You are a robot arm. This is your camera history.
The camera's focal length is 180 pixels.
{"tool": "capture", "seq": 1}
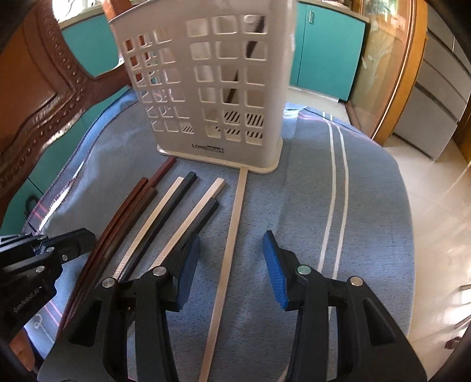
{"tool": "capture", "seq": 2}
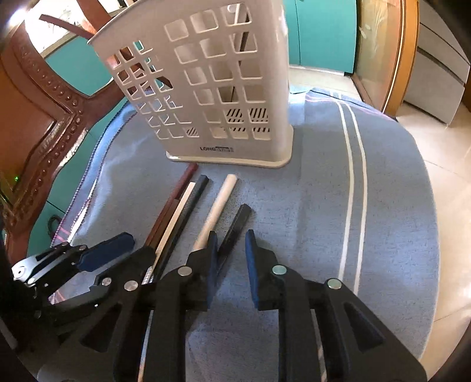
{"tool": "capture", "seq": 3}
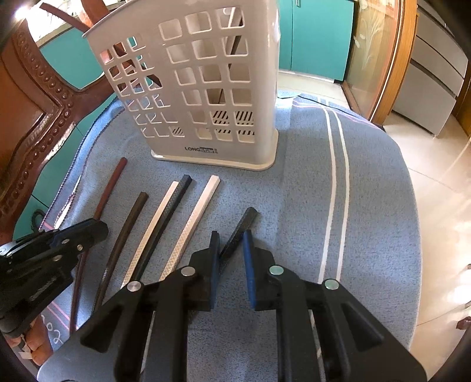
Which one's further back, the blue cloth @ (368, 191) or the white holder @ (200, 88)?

blue cloth

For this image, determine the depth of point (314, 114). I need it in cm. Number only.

18.5

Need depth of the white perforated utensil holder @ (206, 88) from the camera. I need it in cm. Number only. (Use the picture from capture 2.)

10.5

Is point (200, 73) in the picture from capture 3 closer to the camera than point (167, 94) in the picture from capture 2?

Yes

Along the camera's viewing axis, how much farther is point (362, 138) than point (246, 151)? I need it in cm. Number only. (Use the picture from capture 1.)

3.4

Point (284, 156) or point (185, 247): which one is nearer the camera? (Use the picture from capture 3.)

point (185, 247)

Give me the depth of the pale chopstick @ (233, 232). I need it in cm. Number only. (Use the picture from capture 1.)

13.1

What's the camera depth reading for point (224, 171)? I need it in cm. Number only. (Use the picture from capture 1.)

16.9

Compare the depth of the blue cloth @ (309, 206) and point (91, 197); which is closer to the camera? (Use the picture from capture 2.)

blue cloth @ (309, 206)

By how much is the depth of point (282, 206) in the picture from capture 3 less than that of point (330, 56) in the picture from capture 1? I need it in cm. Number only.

74.3

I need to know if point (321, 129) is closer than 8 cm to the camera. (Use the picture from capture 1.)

No

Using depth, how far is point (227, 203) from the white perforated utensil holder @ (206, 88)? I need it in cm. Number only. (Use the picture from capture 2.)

9.0

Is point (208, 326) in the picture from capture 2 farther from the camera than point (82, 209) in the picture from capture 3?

No

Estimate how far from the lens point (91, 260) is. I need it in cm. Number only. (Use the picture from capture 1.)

11.3

